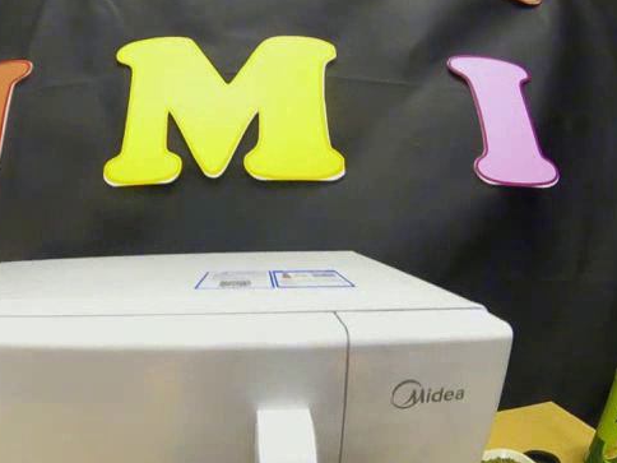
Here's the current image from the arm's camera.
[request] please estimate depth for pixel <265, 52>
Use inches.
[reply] 24.8 in
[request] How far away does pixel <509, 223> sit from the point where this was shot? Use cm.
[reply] 63.8 cm
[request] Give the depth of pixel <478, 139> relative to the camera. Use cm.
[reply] 64.8 cm
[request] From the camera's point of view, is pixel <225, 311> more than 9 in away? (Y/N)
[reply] N
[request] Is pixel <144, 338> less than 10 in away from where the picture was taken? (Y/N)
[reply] Y
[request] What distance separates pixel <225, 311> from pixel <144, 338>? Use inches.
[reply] 1.2 in
